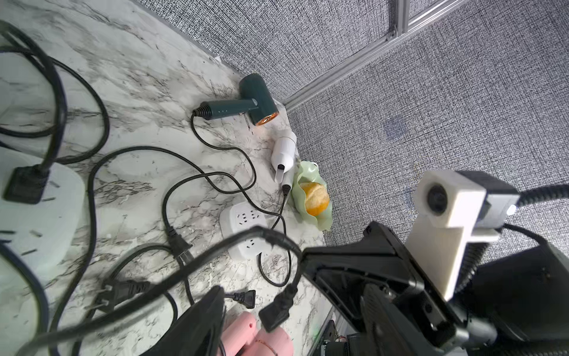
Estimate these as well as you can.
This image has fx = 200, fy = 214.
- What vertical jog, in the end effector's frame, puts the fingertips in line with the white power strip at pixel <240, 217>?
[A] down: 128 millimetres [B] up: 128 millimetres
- A
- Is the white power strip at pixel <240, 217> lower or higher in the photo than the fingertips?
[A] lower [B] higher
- B
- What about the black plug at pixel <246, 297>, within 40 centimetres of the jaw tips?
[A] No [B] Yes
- B
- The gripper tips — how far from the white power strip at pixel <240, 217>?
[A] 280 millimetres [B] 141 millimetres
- A
